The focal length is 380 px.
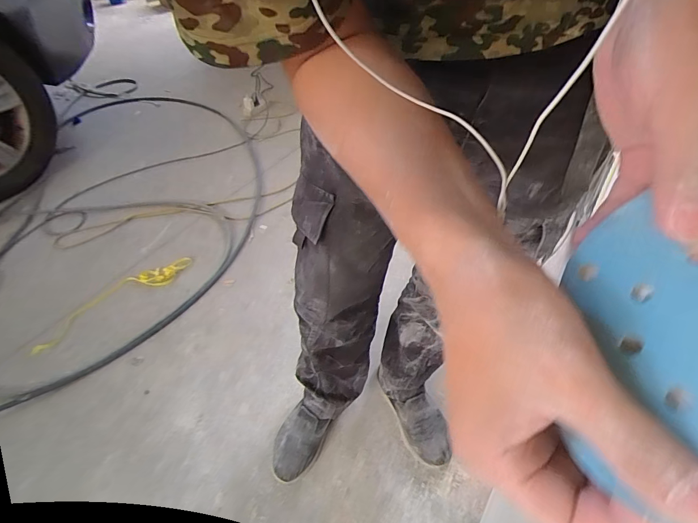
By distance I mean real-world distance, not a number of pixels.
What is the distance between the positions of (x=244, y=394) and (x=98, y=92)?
6.660 feet

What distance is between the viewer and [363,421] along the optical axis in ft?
2.919

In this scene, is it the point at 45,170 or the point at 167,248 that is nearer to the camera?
the point at 167,248

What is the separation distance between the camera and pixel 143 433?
92.8 centimetres

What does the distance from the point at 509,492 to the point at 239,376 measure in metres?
0.941

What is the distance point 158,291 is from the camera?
1164 mm

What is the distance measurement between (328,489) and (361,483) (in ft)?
0.231

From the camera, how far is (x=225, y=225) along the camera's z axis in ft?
4.422

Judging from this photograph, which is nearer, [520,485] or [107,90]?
[520,485]

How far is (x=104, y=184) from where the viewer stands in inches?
62.55

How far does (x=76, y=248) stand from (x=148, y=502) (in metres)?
0.985

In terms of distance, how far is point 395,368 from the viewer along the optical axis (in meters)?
0.842

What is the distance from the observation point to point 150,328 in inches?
43.11

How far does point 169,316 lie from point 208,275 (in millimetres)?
167

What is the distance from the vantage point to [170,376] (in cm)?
101.1

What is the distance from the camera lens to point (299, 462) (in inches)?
32.19

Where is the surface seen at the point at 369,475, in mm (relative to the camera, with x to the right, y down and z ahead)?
(44, 467, 828)

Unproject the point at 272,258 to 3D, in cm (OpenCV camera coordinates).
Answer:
(-24.9, -1.0, 123.8)

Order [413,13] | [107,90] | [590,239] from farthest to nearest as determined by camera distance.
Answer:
[107,90] > [413,13] > [590,239]

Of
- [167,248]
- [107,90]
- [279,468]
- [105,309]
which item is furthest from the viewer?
[107,90]

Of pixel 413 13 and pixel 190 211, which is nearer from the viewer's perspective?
pixel 413 13

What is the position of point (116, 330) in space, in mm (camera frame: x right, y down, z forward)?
(-679, 203, 1111)

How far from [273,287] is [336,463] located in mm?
528
